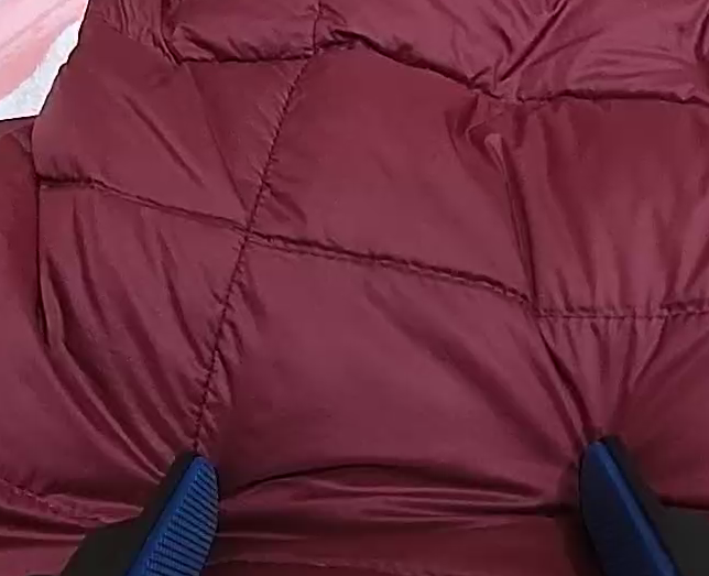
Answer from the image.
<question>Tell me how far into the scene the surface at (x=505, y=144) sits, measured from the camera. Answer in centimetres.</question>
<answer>~14.2 centimetres</answer>
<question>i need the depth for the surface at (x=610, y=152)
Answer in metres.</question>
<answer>~0.135 metres</answer>
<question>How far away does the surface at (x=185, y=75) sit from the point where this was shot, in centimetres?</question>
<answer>~16.7 centimetres</answer>
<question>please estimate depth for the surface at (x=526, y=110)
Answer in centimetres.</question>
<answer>~15.2 centimetres</answer>
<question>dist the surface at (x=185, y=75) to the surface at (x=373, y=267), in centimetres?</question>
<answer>~8.0 centimetres</answer>
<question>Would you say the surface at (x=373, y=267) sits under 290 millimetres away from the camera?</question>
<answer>Yes</answer>
